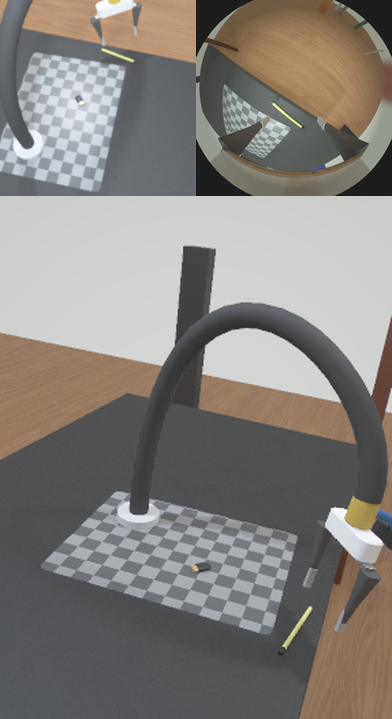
How far back from the lens is the pen at (287, 115)?
A: 15 in
B: 32 in
C: 7 in
D: 65 in
C
Judging by depth only, is pixel (324, 36) nearer to the viewer than pixel (360, 93)?
A: Yes
B: No
A
Pixel (271, 120): less than 4.8 in from camera?
A: Yes
B: No
B
Could you estimate how far pixel (237, 50) is from the camera?
A: 17 in
B: 32 in
B
